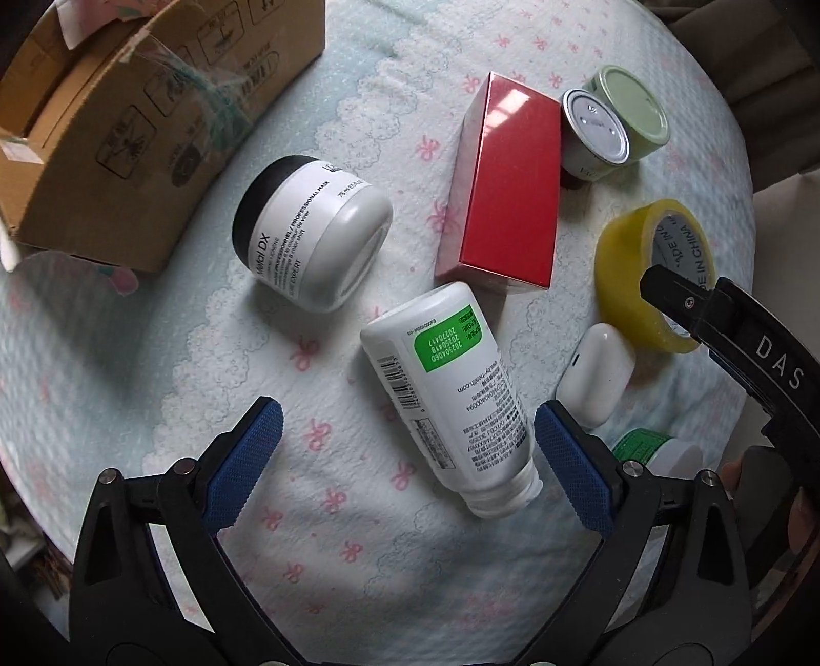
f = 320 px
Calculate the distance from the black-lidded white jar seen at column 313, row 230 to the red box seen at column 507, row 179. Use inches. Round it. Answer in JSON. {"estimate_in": 3}
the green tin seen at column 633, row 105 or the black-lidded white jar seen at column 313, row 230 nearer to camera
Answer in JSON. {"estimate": "black-lidded white jar"}
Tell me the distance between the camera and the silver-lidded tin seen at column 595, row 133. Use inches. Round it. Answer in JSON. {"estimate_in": 5}
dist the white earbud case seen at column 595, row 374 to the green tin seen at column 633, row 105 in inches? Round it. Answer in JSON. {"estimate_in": 7}
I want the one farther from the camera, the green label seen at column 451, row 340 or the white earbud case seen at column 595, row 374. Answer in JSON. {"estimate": "white earbud case"}
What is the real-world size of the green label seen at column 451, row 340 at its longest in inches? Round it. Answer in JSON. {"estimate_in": 1}
